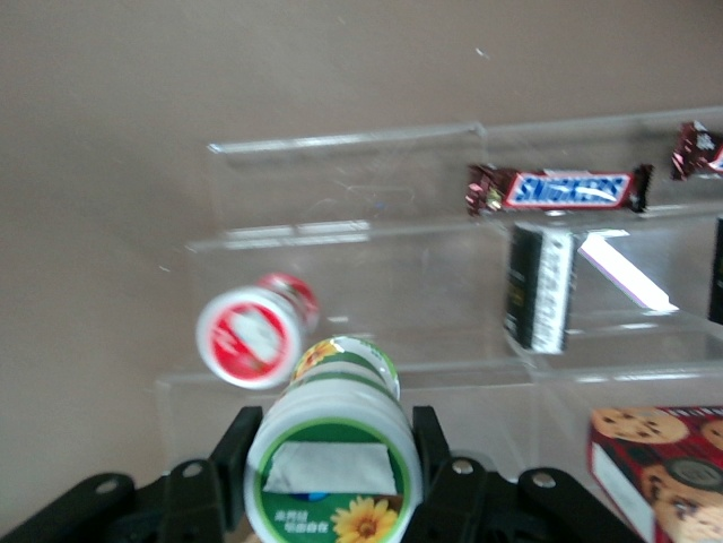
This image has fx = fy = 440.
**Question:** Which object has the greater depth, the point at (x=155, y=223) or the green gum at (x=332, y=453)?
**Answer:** The point at (x=155, y=223)

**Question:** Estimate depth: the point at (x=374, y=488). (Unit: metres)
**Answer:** About 0.127 m

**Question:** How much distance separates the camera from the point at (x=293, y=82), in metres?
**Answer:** About 0.384 m

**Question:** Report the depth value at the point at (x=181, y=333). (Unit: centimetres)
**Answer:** About 42.0 cm

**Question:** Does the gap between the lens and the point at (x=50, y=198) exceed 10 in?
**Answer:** Yes

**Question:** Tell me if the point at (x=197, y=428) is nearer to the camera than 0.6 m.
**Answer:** Yes

